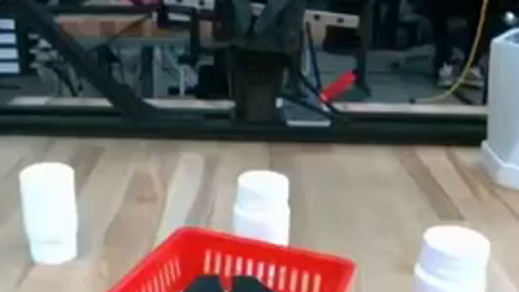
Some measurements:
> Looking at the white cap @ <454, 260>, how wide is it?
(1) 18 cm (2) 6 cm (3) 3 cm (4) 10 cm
3
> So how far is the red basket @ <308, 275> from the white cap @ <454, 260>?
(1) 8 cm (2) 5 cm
1
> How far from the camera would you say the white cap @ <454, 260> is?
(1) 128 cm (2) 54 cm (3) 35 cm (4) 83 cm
3
